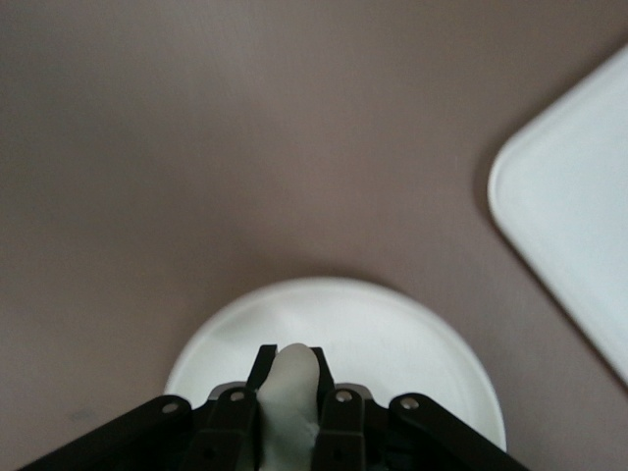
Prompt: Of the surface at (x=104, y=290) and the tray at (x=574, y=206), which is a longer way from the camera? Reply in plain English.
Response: Between the surface at (x=104, y=290) and the tray at (x=574, y=206), the greater distance from the camera belongs to the surface at (x=104, y=290).

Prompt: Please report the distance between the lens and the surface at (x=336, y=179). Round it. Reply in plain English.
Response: Measured from the camera, the surface at (x=336, y=179) is 0.22 m away.

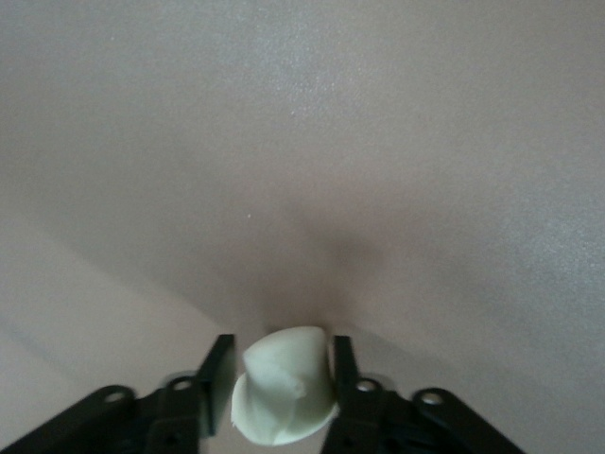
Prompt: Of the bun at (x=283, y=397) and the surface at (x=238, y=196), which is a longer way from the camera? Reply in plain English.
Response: Between the bun at (x=283, y=397) and the surface at (x=238, y=196), the greater distance from the camera belongs to the surface at (x=238, y=196).

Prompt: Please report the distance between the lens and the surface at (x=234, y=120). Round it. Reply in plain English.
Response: Measured from the camera, the surface at (x=234, y=120) is 0.15 m away.

